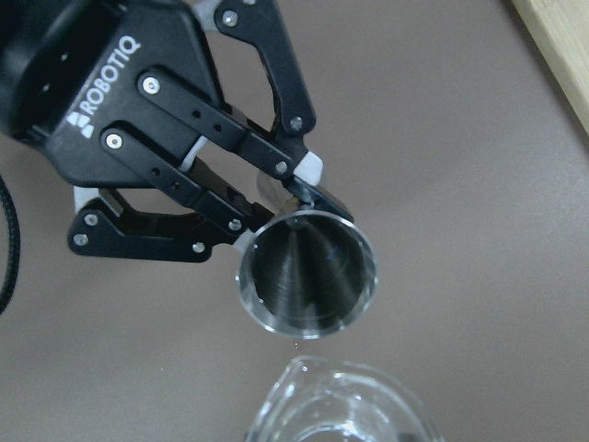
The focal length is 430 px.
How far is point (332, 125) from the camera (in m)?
0.34
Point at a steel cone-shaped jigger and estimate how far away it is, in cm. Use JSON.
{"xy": [307, 272], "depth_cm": 15.9}
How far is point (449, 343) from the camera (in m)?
0.35
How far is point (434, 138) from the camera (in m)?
0.34
